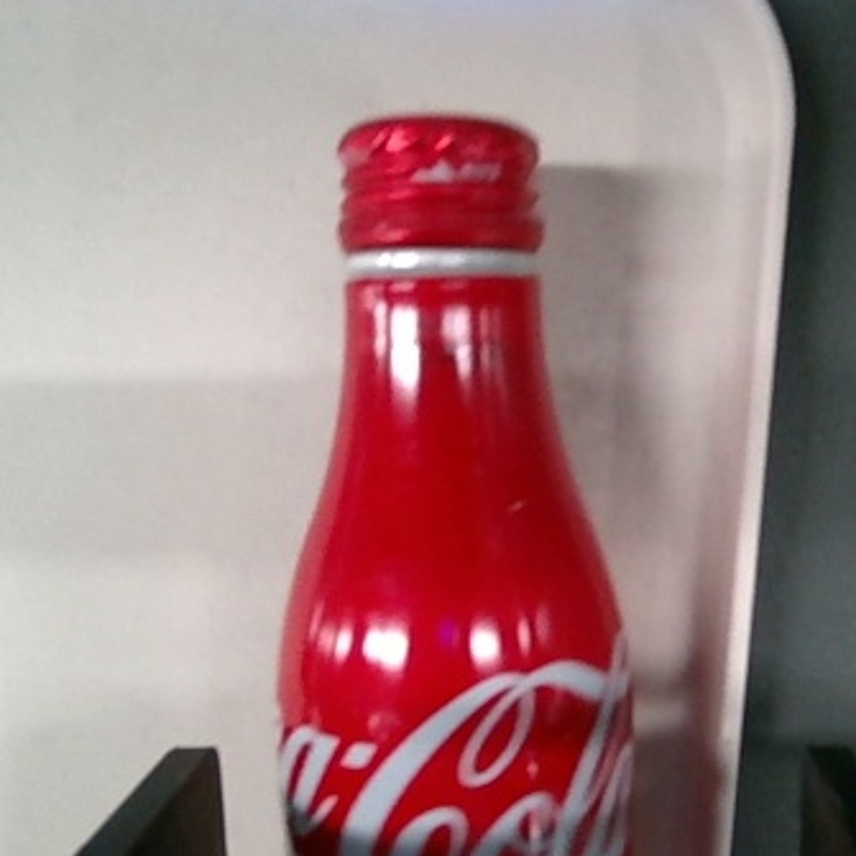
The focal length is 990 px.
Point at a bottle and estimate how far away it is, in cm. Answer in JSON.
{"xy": [453, 650], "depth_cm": 13.1}
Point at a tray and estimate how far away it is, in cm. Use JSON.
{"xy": [44, 108], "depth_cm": 18.3}
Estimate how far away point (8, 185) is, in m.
0.18
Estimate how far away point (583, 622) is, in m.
0.14
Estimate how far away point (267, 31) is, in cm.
17.8
